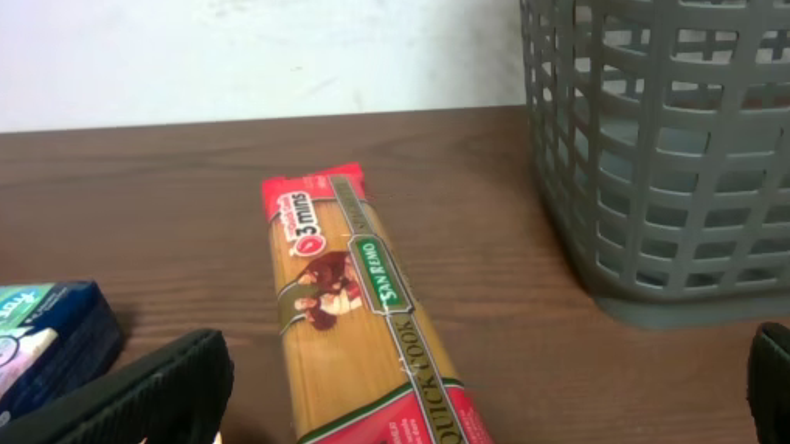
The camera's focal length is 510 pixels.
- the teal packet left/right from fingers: Left by 21.4 centimeters
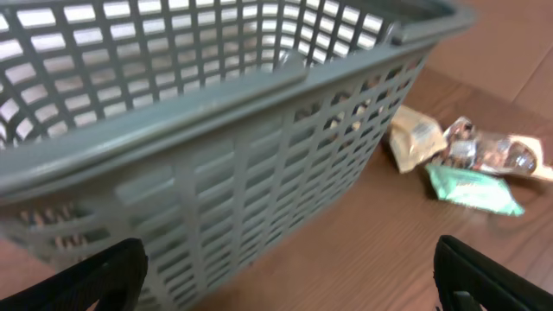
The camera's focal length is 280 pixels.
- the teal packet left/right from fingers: Right by 29.2 centimeters
